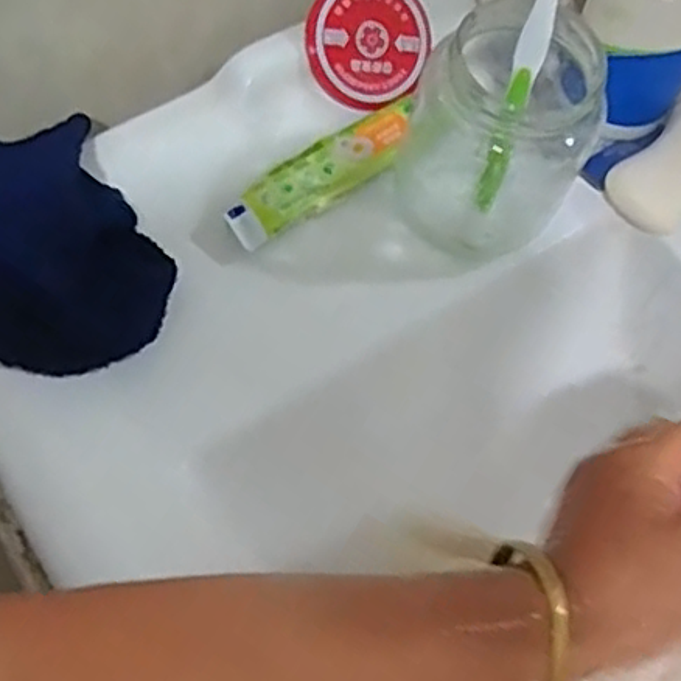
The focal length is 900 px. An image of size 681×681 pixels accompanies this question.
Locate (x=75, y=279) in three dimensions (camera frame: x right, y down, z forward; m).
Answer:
(-0.117, -0.027, 0.392)

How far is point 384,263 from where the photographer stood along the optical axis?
0.46 m

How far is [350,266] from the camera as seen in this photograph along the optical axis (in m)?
0.46

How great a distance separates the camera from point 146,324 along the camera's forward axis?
16.61 inches

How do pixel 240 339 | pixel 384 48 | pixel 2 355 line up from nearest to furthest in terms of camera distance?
1. pixel 2 355
2. pixel 240 339
3. pixel 384 48

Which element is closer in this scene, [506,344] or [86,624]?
[86,624]

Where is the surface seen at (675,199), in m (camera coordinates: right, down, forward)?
(0.176, -0.074, 0.475)

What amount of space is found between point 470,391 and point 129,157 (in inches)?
8.66

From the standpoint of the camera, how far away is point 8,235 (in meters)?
0.38

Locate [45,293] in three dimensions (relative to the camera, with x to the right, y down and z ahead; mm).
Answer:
(-129, -21, 387)

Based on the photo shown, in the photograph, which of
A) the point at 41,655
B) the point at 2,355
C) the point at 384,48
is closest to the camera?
the point at 41,655

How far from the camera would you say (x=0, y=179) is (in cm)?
38.3

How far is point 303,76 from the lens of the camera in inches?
18.66

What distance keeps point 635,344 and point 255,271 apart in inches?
9.21

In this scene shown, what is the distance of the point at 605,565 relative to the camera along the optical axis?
1.059ft

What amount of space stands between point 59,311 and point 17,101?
0.14 metres

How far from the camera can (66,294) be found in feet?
1.28

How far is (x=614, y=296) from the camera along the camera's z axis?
0.51 metres

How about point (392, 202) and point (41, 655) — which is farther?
point (392, 202)

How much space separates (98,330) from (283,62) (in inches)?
7.00

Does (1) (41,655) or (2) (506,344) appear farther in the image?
(2) (506,344)

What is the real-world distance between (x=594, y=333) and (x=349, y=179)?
17.2cm

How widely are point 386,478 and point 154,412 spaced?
12.9cm
